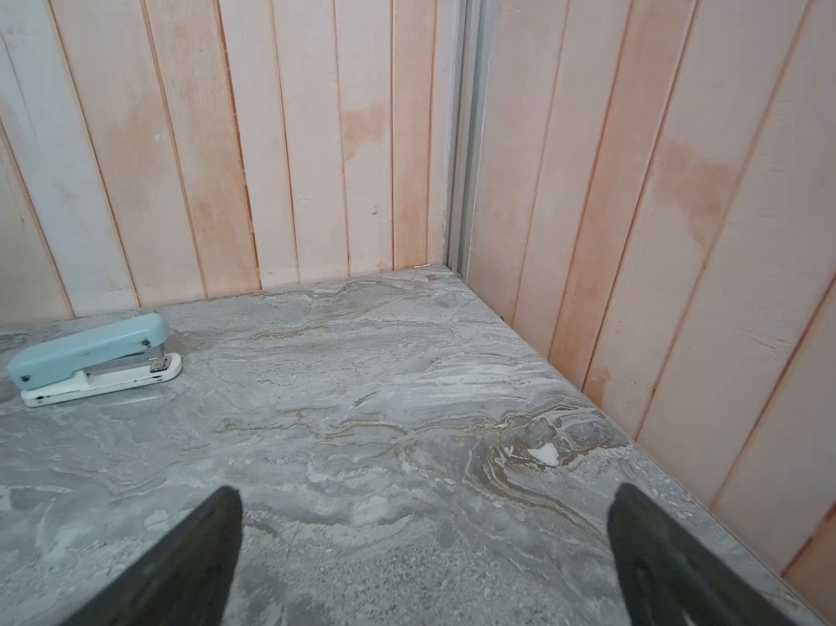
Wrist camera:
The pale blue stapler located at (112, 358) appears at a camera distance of 11.9 in.
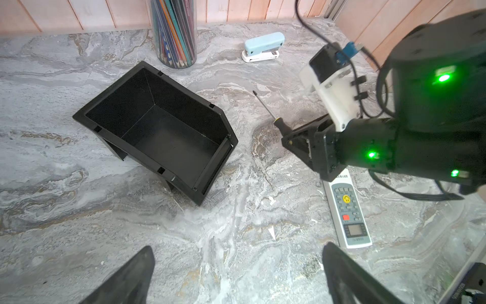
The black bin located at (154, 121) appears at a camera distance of 12.1 in.
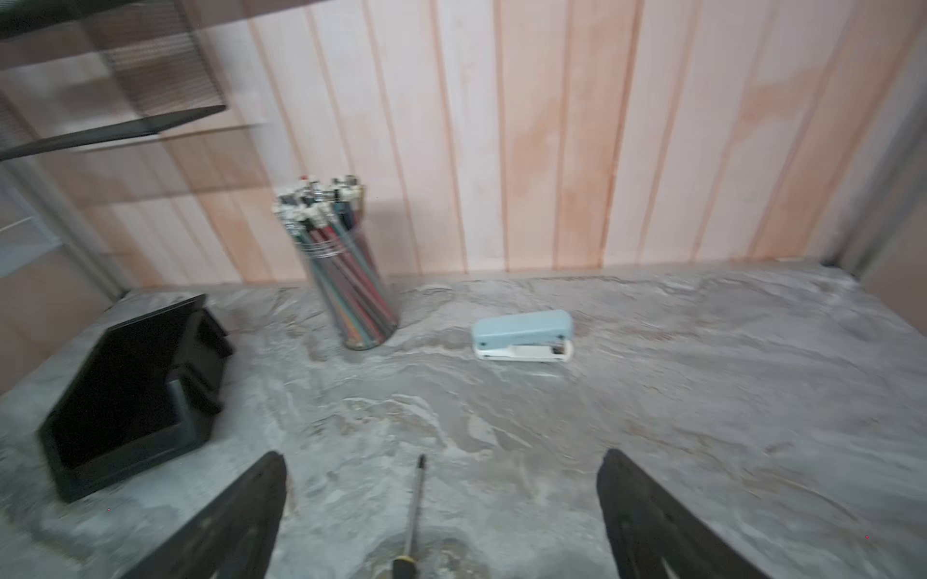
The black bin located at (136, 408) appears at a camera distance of 15.7 in.
